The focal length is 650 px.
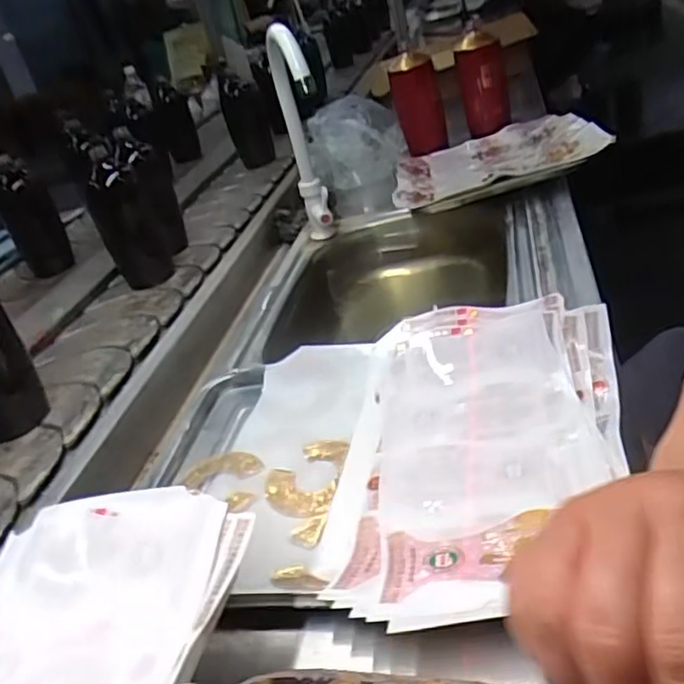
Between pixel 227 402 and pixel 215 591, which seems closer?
pixel 215 591

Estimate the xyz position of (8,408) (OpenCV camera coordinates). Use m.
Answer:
(-0.371, 0.074, 0.728)

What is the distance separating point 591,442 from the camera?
1.539ft

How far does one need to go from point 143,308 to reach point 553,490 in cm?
65.7

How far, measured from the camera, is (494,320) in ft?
2.057

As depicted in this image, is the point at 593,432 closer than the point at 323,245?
Yes

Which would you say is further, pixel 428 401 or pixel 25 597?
pixel 428 401

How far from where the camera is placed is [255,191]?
128.1cm

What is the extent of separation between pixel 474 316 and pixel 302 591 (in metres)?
0.317

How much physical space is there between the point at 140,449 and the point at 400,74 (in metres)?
0.848

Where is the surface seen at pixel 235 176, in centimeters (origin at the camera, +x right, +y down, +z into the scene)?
(-23.2, -36.1, 142.3)

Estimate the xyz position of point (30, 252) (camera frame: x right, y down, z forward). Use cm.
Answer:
(-55.1, -15.9, 115.8)

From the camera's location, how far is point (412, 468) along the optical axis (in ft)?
1.711

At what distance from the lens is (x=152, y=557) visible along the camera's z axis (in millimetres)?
427

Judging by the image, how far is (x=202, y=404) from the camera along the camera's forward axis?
2.250 ft

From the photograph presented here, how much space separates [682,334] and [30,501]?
1173 mm

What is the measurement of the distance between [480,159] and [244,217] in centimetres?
43.0

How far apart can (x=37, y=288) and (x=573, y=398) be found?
985mm

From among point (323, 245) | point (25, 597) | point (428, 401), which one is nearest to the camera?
point (25, 597)

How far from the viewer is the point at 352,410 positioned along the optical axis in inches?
24.08

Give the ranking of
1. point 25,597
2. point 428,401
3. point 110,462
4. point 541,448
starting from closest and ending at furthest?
point 25,597 → point 541,448 → point 428,401 → point 110,462

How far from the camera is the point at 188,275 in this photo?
3.265 feet

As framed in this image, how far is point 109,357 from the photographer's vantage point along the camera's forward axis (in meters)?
0.812
